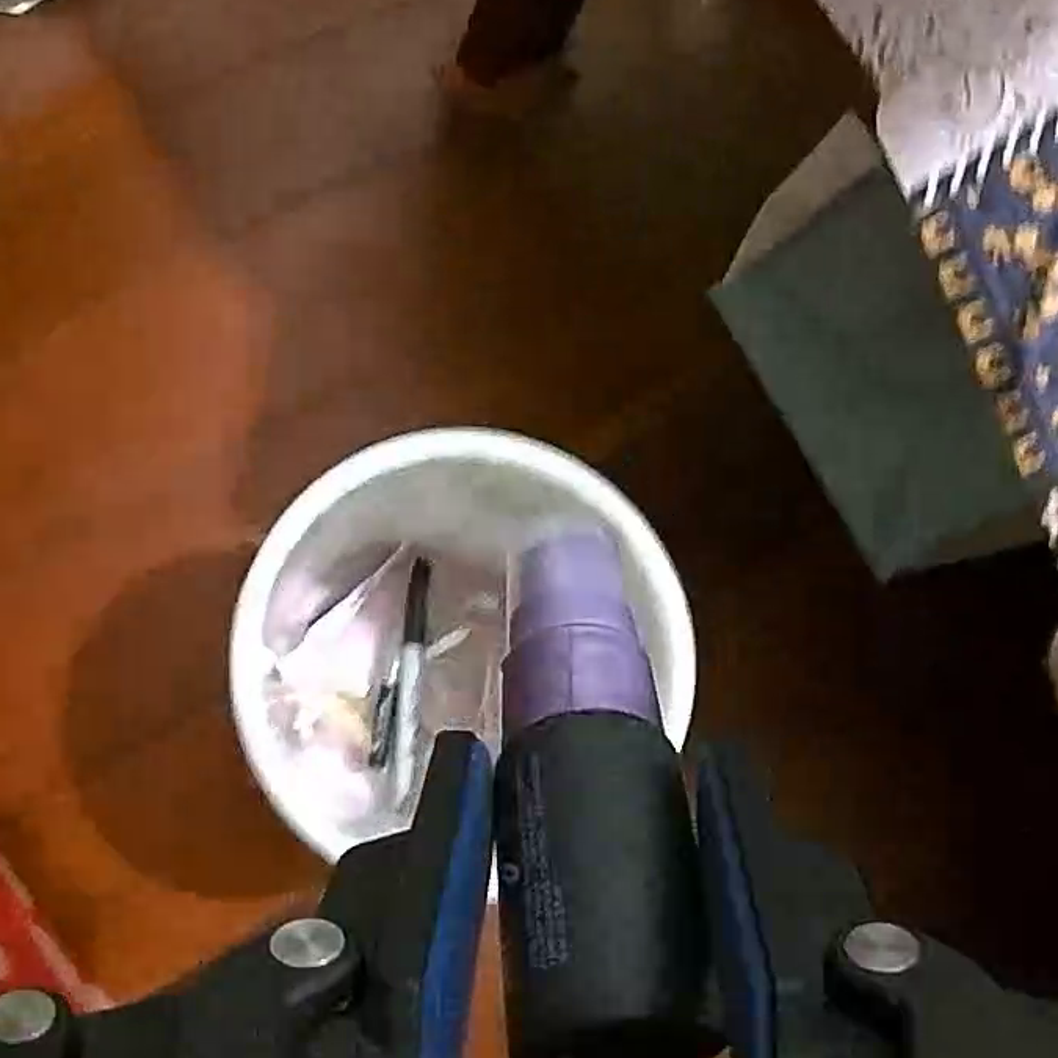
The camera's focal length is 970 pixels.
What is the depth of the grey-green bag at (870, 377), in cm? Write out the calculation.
Actual size ≈ 27.4 cm
Opposite edges: (776, 188), (963, 561)
Size in pixels = √((963 - 776)² + (561 - 188)²) = 417 px
Distance = focal length · actual size / size in pixels = 970 · 27.4 / 417 = 63.7 cm
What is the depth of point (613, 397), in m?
0.617
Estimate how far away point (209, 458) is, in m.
0.523
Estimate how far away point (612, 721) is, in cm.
11.8
